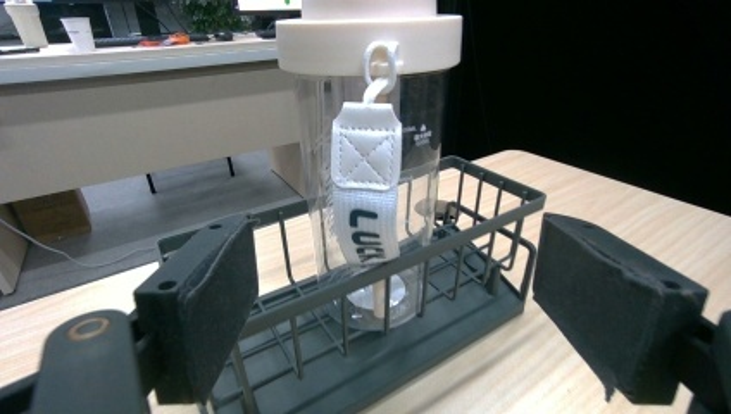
Operator: Checking: how far is pixel [238, 209] from my camera right now?
Options: 44 in | 117 in | 72 in
Robot: 72 in
Operator: Let me know the depth of the white strap at pixel [366, 199].
Options: 10 in | 32 in | 18 in | 6 in
Robot: 6 in
Operator: Tell me the distance between the camera and pixel [87, 47].
Options: 86 in | 285 in | 157 in | 48 in
Robot: 48 in
Operator: Say which is nearer to the lens: pixel [354, 216] or pixel [264, 275].
Options: pixel [354, 216] | pixel [264, 275]
Robot: pixel [354, 216]
Operator: Which object lies further away from the lens, the white lid at pixel [369, 31] or pixel [145, 25]?
Options: the white lid at pixel [369, 31] | pixel [145, 25]
Robot: pixel [145, 25]
Operator: Please report the distance between the lens and pixel [316, 321].
Options: 22 in | 10 in | 5 in | 49 in
Robot: 10 in
Operator: If I'm looking through this camera, how far away is pixel [206, 111]?
Options: 97 in | 56 in | 32 in
Robot: 56 in
Operator: distance between the white strap at pixel [366, 199] and pixel [264, 275]?
Options: 100 in | 21 in | 46 in | 9 in
Robot: 9 in
